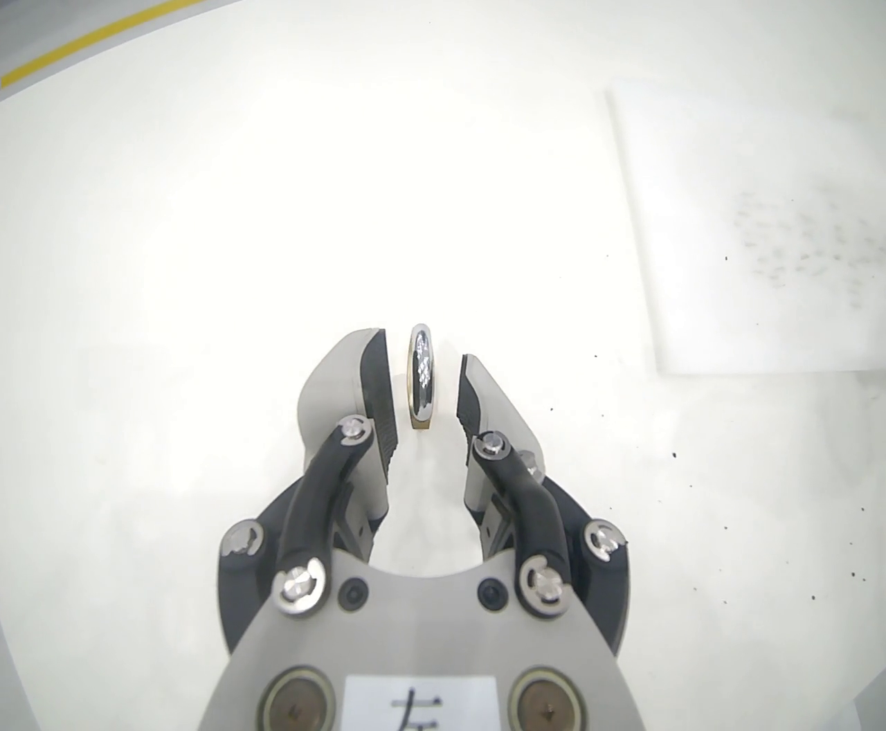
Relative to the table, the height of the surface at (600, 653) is 117mm.
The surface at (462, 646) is 115mm above the table.
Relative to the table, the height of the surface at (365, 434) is 87mm.
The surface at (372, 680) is 119mm above the table.
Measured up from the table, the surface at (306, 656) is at 116mm.
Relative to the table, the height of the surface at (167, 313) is 0mm.
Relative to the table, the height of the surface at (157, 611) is 0mm.
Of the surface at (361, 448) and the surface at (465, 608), the surface at (465, 608) is higher.
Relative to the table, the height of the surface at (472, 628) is 113mm.
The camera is 174mm above the table.
